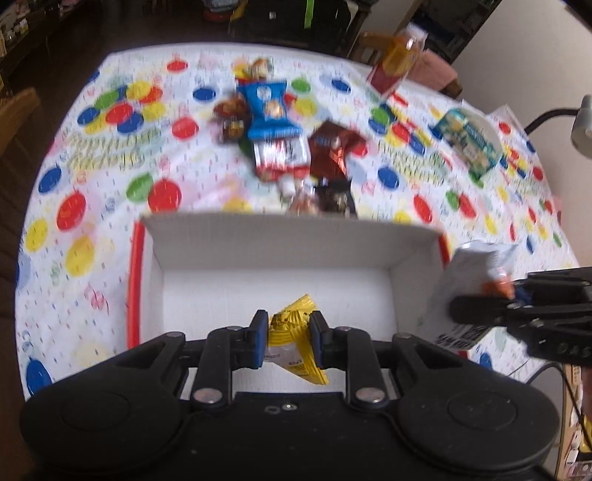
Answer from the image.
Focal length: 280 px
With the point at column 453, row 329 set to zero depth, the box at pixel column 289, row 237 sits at 63 millimetres.
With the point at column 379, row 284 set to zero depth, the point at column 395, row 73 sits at 109 millimetres.
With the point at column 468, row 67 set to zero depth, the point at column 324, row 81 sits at -392 millimetres.
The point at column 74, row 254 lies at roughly 239 millimetres from the camera.
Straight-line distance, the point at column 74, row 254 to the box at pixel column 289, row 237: 240 millimetres.
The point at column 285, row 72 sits 452 millimetres from the camera.
